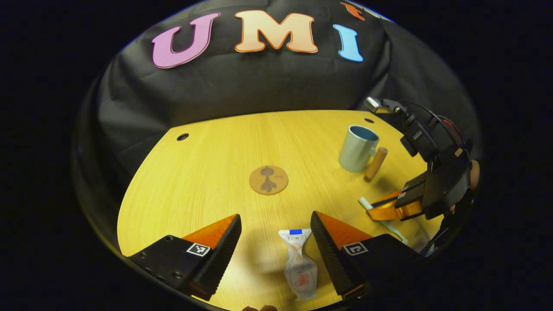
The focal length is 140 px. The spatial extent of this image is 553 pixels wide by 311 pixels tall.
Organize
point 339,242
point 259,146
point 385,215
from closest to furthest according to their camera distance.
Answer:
point 339,242, point 385,215, point 259,146

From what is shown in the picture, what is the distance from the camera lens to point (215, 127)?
19.42 inches

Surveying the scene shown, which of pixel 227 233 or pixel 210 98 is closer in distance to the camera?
pixel 227 233

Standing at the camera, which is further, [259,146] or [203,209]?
[259,146]

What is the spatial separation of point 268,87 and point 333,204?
54.8cm

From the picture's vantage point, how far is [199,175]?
0.29 meters

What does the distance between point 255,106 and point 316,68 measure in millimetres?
356

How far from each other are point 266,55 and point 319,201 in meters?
0.60

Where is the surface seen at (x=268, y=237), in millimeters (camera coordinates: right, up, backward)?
(-12, -142, -184)

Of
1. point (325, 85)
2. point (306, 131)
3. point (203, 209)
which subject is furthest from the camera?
point (325, 85)

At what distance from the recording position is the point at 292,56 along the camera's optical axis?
0.43m

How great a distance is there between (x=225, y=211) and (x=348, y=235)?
0.676 feet

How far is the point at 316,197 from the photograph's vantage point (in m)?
0.24

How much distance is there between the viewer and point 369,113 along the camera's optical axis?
625 millimetres

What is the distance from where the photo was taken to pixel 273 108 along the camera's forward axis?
23.55 inches

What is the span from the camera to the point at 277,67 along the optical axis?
0.46 metres

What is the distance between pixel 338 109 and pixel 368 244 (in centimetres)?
75.2

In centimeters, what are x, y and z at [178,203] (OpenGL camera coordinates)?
(-20.6, -10.9, -22.3)

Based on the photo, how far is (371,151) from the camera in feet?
0.77

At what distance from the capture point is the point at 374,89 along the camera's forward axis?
1.891 ft

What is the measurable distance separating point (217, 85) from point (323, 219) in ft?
1.96

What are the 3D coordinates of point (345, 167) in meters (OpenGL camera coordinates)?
(0.162, -0.026, -0.295)

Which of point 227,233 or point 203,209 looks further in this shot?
point 203,209
